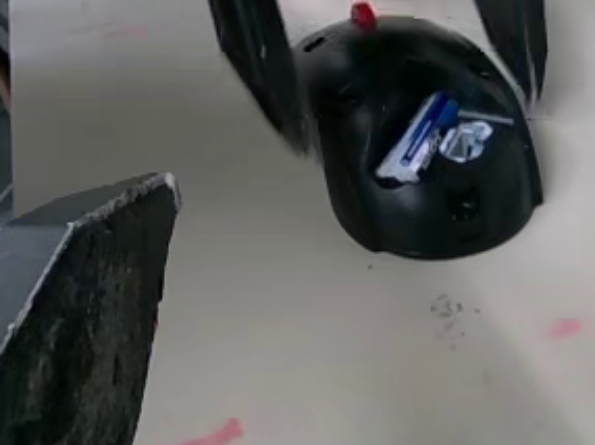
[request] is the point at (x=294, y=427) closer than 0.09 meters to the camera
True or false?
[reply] False.
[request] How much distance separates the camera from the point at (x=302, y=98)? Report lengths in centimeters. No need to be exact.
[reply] 24 centimeters.
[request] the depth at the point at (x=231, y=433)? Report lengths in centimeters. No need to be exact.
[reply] 18 centimeters.
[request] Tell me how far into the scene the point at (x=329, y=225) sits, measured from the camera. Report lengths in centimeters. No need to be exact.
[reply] 23 centimeters.
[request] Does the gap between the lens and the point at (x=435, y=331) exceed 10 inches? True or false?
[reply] False.
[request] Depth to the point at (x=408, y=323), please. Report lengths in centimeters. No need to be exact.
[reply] 20 centimeters.
